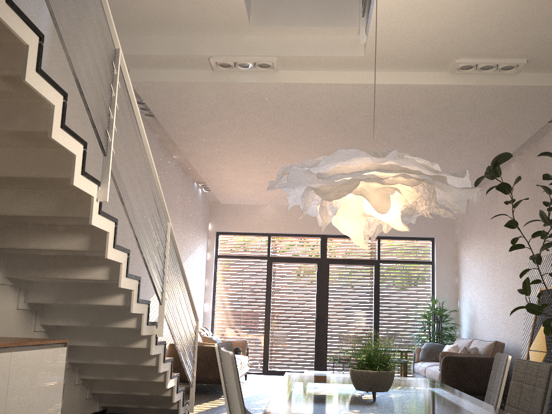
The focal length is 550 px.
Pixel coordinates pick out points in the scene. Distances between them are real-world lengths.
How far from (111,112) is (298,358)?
8576 mm

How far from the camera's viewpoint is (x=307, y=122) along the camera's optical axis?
6.64 meters

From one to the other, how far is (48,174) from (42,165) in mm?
63

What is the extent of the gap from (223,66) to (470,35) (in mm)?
2304

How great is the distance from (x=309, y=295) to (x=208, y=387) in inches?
136

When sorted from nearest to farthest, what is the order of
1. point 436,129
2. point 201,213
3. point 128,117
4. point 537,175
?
point 128,117 → point 436,129 → point 537,175 → point 201,213

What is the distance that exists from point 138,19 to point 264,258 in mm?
6984

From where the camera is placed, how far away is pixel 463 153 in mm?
7525

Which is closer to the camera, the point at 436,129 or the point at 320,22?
the point at 320,22

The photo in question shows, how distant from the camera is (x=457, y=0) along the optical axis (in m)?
4.32

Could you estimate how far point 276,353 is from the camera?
11124 millimetres

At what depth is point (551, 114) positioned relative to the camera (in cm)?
610

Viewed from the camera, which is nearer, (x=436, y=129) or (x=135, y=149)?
(x=135, y=149)

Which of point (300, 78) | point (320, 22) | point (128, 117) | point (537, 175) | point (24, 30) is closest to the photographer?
point (24, 30)

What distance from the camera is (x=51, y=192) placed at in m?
3.44

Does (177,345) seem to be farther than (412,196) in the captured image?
Yes

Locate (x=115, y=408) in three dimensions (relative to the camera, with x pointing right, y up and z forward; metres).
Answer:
(-1.77, -2.23, 5.98)

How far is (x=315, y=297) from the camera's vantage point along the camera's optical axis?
37.1 feet

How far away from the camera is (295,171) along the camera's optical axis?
2784mm

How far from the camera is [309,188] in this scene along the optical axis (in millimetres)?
2872

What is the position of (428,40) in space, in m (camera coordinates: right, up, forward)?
(1.34, 1.46, 4.92)

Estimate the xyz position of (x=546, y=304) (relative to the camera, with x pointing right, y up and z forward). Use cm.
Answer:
(267, -97, 537)

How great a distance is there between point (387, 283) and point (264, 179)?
377 cm
